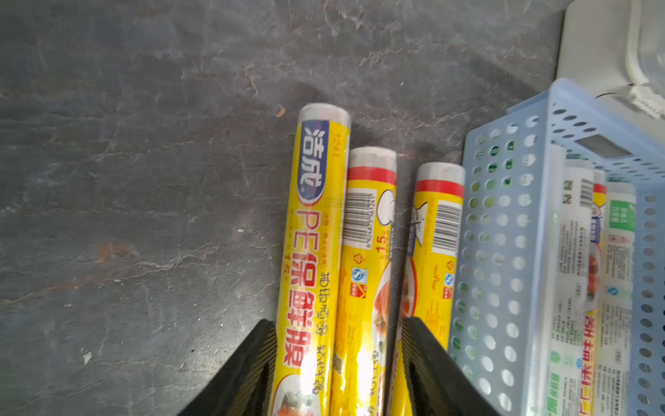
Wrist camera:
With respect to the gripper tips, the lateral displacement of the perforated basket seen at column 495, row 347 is 116 mm right.
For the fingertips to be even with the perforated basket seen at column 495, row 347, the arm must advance 43 mm.
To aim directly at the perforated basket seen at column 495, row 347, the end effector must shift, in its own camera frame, down.
